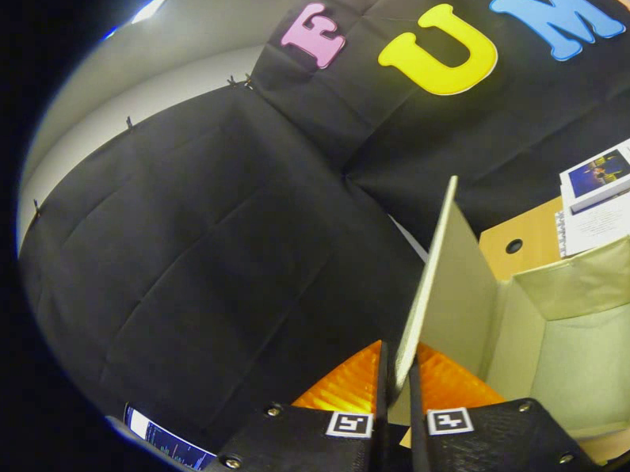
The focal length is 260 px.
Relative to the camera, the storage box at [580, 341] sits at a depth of 21.4 centimetres.
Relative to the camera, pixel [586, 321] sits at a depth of 22.4 centimetres.
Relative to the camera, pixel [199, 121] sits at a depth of 91.4 centimetres.
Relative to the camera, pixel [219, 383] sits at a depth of 61.3 centimetres.
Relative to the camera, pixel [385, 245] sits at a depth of 99.7 centimetres.
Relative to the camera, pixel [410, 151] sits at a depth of 83.5 centimetres.
